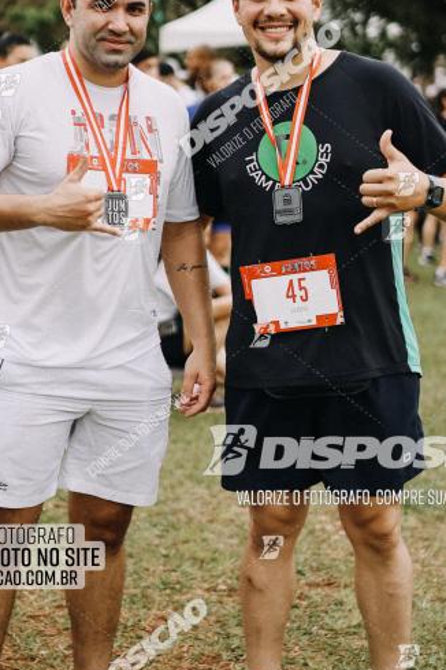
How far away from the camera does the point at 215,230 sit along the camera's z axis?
8.19 m

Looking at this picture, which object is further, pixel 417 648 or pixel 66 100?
pixel 417 648

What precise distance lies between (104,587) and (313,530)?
2192 millimetres

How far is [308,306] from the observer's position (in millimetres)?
3321

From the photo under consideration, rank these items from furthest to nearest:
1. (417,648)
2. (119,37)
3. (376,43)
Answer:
(376,43) → (417,648) → (119,37)

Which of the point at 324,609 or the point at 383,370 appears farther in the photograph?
the point at 324,609

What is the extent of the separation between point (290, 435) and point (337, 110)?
907mm

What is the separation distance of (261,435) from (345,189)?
2.37 feet

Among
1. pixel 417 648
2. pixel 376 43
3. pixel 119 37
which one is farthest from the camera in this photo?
pixel 376 43

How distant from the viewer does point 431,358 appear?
940 centimetres

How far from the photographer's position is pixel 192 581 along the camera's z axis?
4992mm

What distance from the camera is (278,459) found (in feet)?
11.1

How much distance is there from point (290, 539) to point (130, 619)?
128 centimetres

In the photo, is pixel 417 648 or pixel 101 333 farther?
pixel 417 648

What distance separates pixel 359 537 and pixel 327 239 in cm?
86

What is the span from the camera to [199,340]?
11.8 ft

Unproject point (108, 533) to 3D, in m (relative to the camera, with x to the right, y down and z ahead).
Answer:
(-0.33, 0.57, 3.52)

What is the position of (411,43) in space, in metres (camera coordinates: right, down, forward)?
(4.12, -6.37, 26.31)

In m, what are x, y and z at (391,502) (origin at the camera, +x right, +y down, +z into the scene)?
(0.47, 0.47, 3.45)

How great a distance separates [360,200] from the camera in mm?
3320

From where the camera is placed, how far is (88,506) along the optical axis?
3.49 meters

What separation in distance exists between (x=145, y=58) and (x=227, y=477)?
24.0ft

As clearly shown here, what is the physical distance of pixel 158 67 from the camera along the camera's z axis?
10145mm
